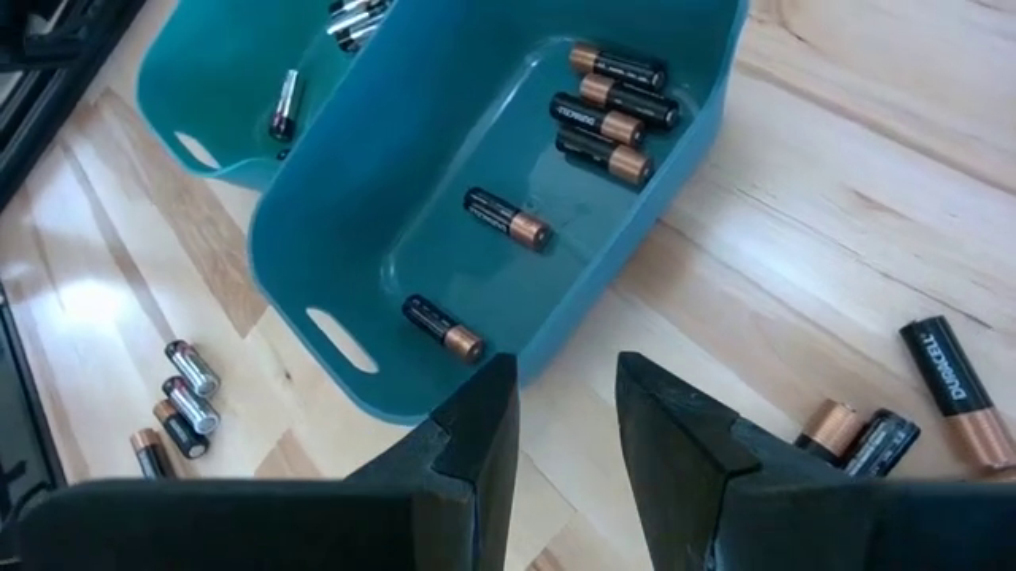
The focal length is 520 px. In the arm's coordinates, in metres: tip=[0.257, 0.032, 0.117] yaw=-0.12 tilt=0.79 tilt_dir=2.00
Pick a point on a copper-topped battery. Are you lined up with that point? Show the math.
Copper-topped battery: at (834, 425)
Going straight down, the gripper lands at: (677, 411)
Offset right in the picture ≈ 0.054 m
Offset up in the picture ≈ -0.007 m
Picture right, in the arm's axes = (cos(yaw), sin(yaw)) = (cos(-0.12), sin(-0.12)) = (0.993, -0.120)
Picture up, in the arm's axes = (-sin(yaw), cos(yaw)) = (0.120, 0.993)
Move = offset right · picture right + offset up · picture up = 0.054 · (0.993, -0.120) + (-0.007) · (0.120, 0.993) = (0.053, -0.013) m
New position = tip + move = (0.257, 0.032) + (0.053, -0.013) = (0.310, 0.019) m
Length of the move = √(0.053² + (-0.013)²) = 0.055 m
Lined up (within 0.02 m)? 0.055 ≥ 0.02, so no
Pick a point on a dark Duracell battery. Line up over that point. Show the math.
Dark Duracell battery: at (964, 403)
Going straight down, the gripper lands at: (677, 411)
Offset right in the picture ≈ 0.092 m
Offset up in the picture ≈ 0.000 m
Picture right, in the arm's axes = (cos(yaw), sin(yaw)) = (cos(-0.12), sin(-0.12)) = (0.993, -0.120)
Picture up, in the arm's axes = (-sin(yaw), cos(yaw)) = (0.120, 0.993)
Move = offset right · picture right + offset up · picture up = 0.092 · (0.993, -0.120) + 0.000 · (0.120, 0.993) = (0.091, -0.011) m
New position = tip + move = (0.257, 0.032) + (0.091, -0.011) = (0.348, 0.021) m
Length of the move = √(0.091² + (-0.011)²) = 0.092 m
Lined up before the move (within 0.02 m)? 0.092 ≥ 0.02, so no
